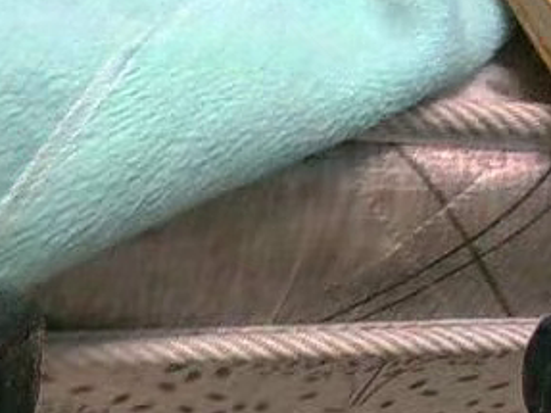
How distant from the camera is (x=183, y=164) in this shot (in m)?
0.158

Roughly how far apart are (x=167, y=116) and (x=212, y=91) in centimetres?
1.1

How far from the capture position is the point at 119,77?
6.04 inches

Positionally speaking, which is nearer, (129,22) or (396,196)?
(129,22)

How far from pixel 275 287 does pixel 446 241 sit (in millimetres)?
47

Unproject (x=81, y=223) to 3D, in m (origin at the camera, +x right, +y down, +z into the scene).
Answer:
(-0.039, 0.004, 0.154)

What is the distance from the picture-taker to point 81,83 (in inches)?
5.98

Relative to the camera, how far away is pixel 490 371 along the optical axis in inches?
10.39

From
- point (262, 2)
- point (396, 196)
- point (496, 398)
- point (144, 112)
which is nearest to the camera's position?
point (144, 112)

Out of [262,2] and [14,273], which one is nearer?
[14,273]

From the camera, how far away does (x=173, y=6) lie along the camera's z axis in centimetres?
16.9

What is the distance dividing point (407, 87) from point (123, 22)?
0.212 feet

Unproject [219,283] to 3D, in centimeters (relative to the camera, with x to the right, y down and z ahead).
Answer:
(-1.4, 2.0, 20.0)

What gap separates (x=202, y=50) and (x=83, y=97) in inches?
1.05

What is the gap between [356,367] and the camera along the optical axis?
9.72 inches

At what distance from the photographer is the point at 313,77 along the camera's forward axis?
170 mm

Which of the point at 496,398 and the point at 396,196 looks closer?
the point at 396,196

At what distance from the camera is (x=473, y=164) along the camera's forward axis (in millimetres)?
203

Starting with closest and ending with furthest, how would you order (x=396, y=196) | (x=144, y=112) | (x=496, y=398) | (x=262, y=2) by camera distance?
(x=144, y=112) → (x=262, y=2) → (x=396, y=196) → (x=496, y=398)

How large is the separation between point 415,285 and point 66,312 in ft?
0.313

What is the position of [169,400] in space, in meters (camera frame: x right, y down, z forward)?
(-0.034, 0.062, 0.245)

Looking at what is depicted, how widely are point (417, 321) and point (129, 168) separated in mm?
114

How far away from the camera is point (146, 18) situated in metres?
0.165
